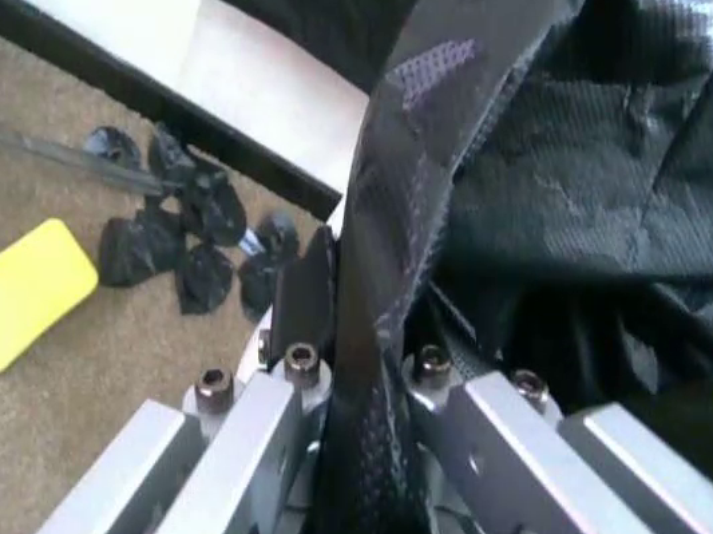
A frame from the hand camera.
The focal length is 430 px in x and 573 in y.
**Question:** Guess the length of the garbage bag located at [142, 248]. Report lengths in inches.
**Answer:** 3.8 inches

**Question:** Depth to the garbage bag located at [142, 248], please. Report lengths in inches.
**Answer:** 19.5 inches

